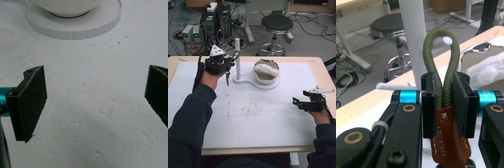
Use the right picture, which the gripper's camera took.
Operator: Which is nearer to us in this shot, the spot at pixel 451,150 or the spot at pixel 475,28? Tell me briefly.
Robot: the spot at pixel 451,150
Operator: Verify: the spot at pixel 494,107 has smaller depth from the camera than the spot at pixel 385,49. Answer yes or no.
Robot: yes
Operator: camera to the spot at pixel 443,111 longer than camera to the spot at pixel 407,65? Answer yes or no.
Robot: no
Operator: How far away from the viewer does the spot at pixel 472,120 sit? Answer in a sentence.
Robot: The depth is 7.6 centimeters.
Operator: how far between the spot at pixel 443,111 and the spot at pixel 451,150
Tell me briefly.
Robot: Roughly 2.2 centimeters.
